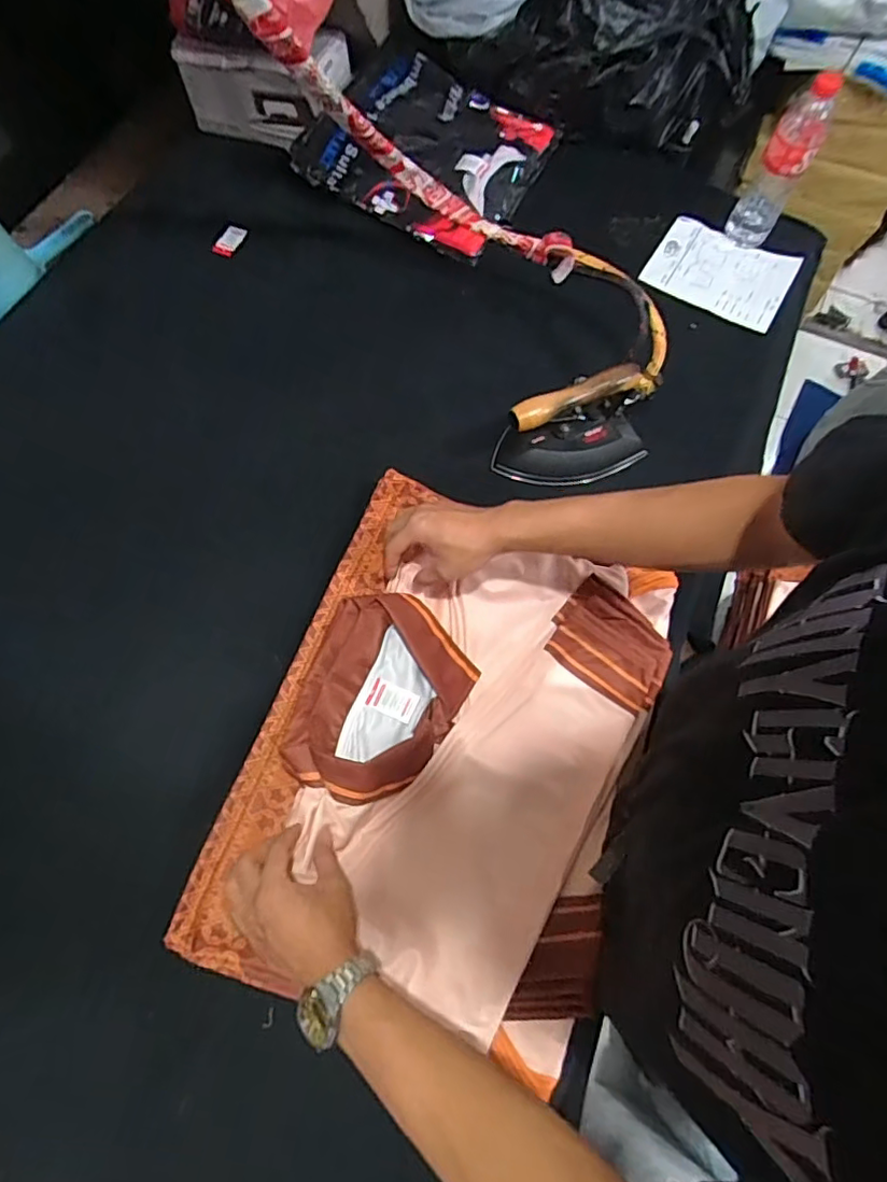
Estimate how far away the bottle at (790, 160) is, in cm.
86.5
